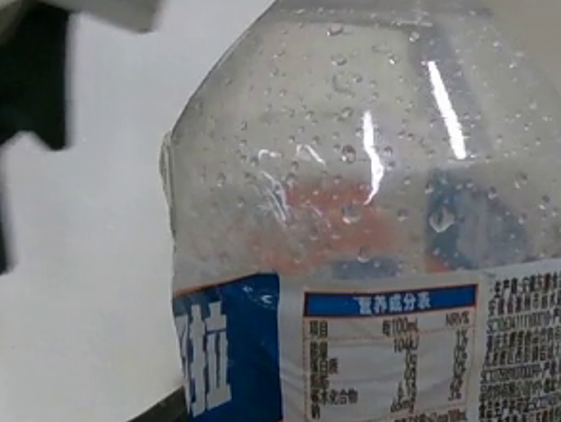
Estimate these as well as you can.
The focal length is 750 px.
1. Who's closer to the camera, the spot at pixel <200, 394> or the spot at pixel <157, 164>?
The spot at pixel <200, 394>.
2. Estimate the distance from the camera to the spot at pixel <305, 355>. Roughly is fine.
Approximately 85 mm.
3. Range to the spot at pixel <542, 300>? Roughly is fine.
Approximately 91 mm.
